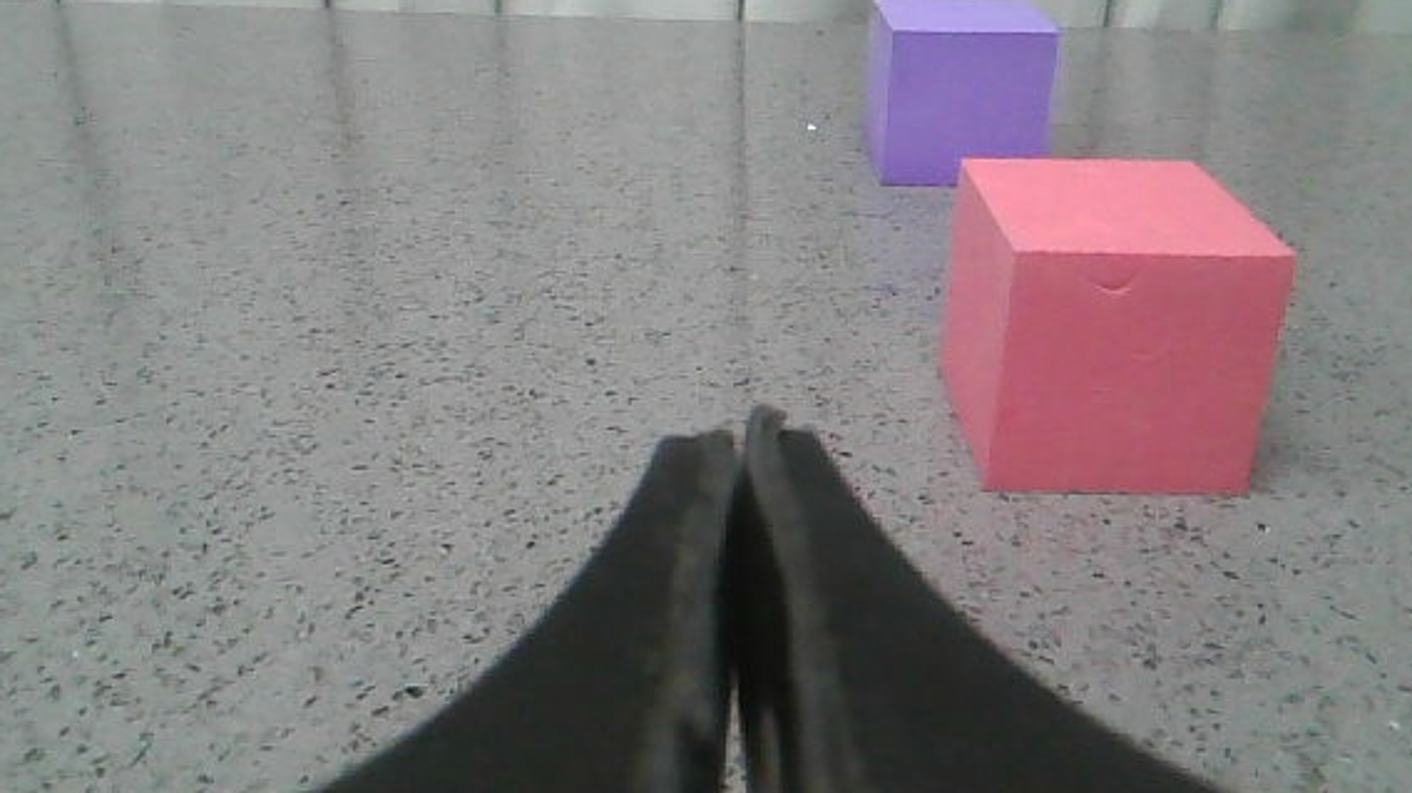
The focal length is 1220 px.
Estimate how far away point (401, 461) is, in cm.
28.6
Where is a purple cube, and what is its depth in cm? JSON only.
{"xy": [963, 63], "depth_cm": 44.6}
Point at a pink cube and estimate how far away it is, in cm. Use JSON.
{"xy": [1117, 287], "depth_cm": 26.0}
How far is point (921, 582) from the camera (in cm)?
8.8
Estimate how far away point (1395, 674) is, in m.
0.229
